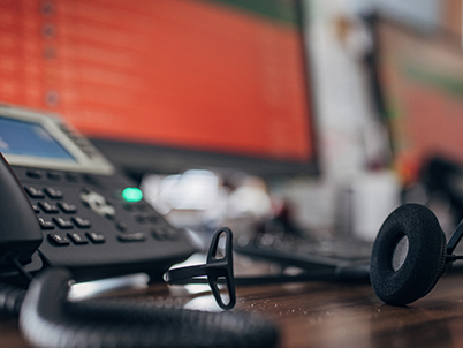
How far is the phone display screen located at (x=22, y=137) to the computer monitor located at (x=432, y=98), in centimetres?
82.8
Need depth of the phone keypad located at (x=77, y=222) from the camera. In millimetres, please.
384
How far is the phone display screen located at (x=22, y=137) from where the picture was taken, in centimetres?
44.1
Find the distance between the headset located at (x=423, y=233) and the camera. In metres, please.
0.351
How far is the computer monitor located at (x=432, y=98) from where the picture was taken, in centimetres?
110.3
